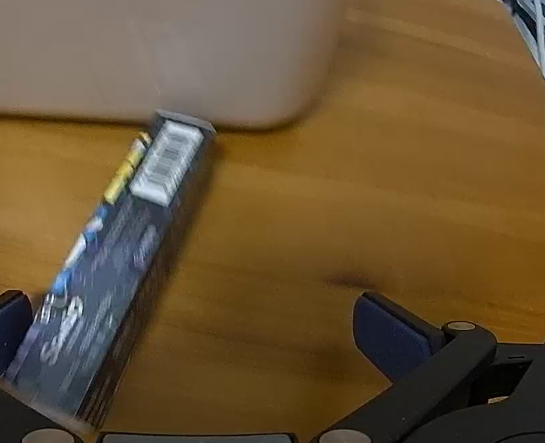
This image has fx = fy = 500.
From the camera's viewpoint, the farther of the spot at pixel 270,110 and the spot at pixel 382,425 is the spot at pixel 270,110.
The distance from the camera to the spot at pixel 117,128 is 20.2 cm.
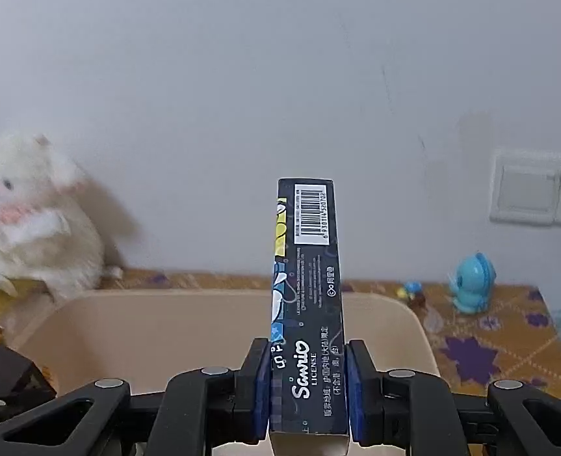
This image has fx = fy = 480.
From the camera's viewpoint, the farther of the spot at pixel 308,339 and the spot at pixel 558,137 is the spot at pixel 558,137.
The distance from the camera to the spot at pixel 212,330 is 39.7 cm.
